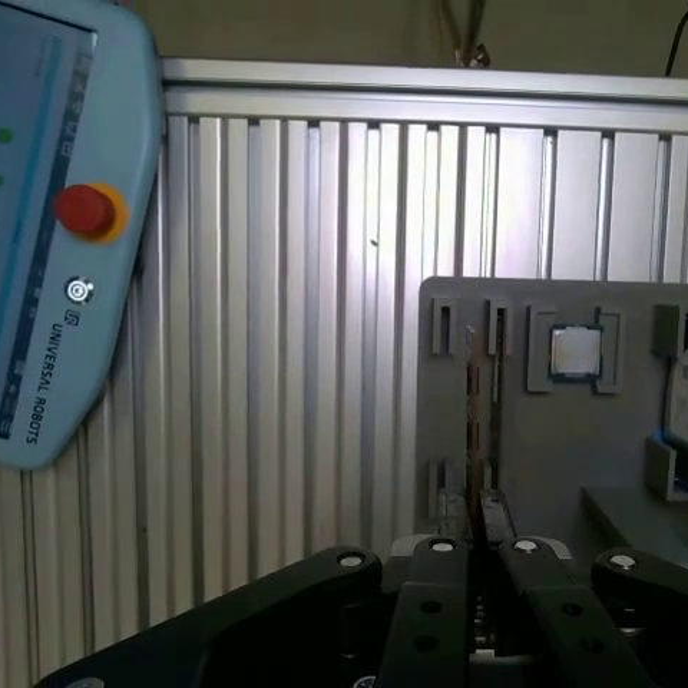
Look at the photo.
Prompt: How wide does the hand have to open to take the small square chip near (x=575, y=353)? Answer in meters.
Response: 0.033 meters

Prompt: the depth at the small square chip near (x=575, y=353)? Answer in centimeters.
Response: 37.3 centimeters

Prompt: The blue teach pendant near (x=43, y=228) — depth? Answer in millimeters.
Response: 348 millimeters

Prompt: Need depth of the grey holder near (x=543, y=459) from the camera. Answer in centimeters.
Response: 39.2 centimeters

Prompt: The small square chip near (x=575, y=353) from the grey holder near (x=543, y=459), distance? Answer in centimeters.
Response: 7.8 centimeters

